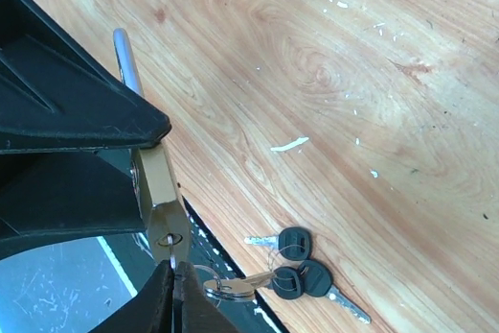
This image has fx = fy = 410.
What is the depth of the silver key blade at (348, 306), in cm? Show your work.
Real size ≈ 3.5 cm
Edges: (329, 290), (368, 323)
Apparent size = √((368 − 329)² + (323 − 290)²) = 51 px
Distance from the camera = focal length × real size / apparent size = 410 × 3.5 / 51 = 28.1 cm
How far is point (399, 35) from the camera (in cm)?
27.3
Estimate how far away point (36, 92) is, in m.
0.14
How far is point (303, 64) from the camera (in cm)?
32.1
